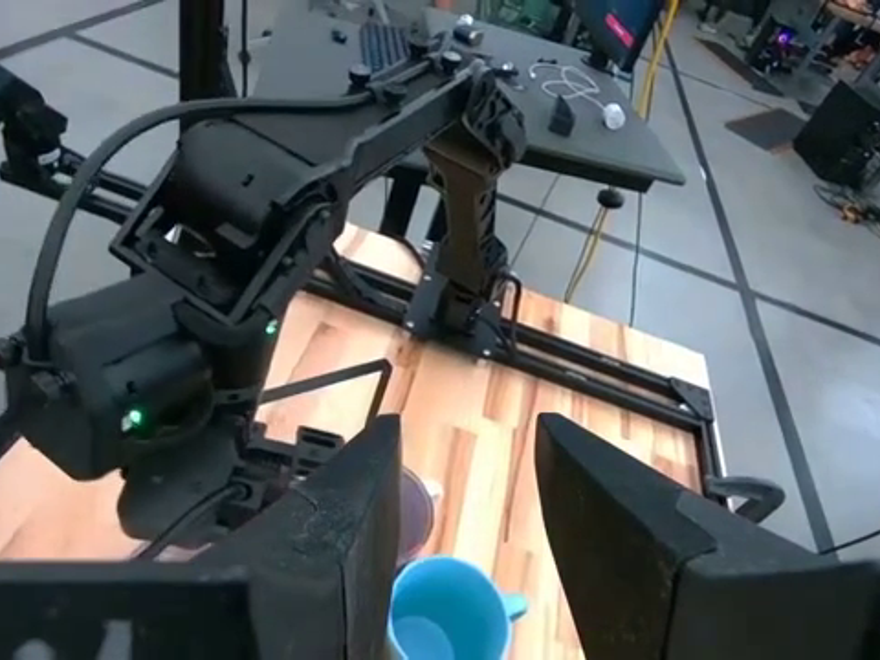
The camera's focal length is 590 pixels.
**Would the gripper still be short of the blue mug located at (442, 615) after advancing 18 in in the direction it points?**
no

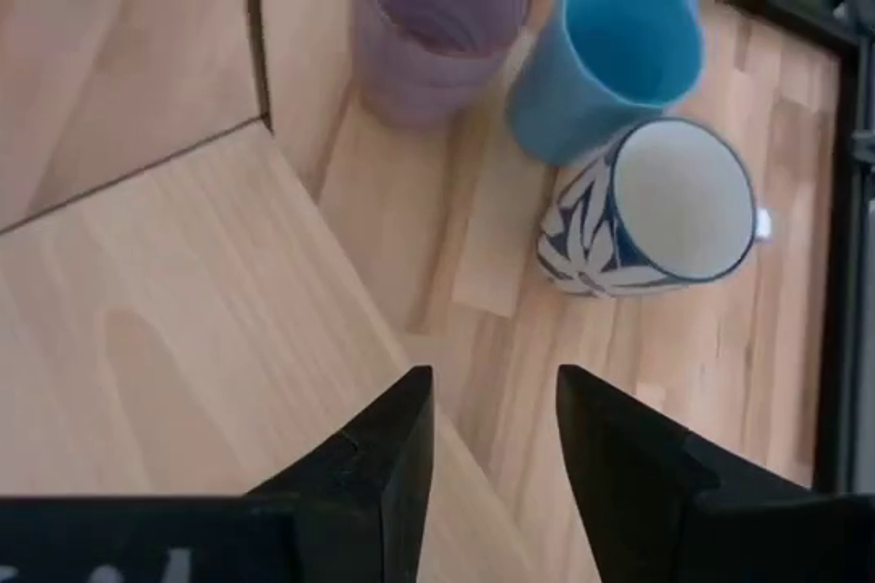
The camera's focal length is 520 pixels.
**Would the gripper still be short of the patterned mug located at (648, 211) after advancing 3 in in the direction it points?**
yes

